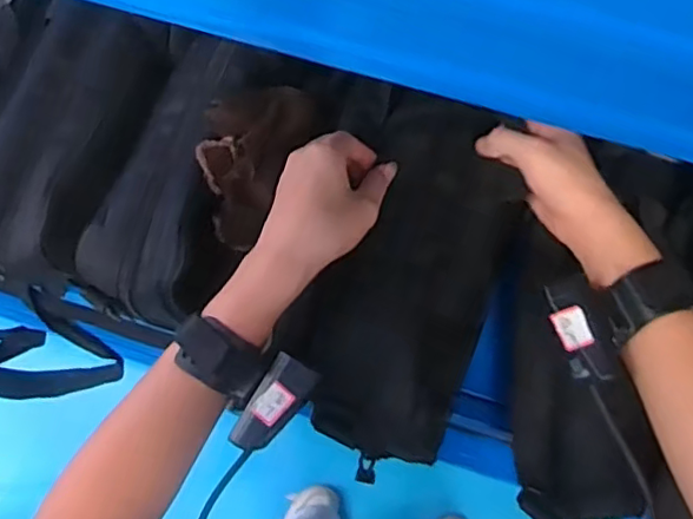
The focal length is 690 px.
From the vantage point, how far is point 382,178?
50.8cm

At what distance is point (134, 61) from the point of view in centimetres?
56.3

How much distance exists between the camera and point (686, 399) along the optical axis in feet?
1.318

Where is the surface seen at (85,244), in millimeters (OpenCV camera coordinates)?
(-196, -11, 516)

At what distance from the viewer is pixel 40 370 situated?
82.6 cm

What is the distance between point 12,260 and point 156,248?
0.115 metres

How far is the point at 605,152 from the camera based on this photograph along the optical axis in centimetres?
53.6

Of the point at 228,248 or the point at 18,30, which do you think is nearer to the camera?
the point at 228,248

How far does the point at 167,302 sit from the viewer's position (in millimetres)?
512

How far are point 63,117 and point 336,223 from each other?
242 millimetres

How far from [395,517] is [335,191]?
117.8 cm

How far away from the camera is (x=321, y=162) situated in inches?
18.07

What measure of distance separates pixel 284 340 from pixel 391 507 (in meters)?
1.088

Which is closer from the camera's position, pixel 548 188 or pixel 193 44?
pixel 548 188

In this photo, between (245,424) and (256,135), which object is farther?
(256,135)

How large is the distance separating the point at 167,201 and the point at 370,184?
6.03 inches

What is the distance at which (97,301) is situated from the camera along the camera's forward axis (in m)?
0.523

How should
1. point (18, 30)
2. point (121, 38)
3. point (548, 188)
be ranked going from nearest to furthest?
point (548, 188) < point (121, 38) < point (18, 30)

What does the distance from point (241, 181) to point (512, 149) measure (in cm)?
20.4

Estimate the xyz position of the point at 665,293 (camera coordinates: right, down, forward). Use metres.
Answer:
(0.204, 0.021, 0.438)

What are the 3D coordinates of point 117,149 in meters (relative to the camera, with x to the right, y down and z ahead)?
(-0.185, -0.089, 0.552)

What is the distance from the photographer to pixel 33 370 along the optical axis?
0.823 meters

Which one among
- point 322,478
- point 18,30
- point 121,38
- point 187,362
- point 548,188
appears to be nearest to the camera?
point 187,362
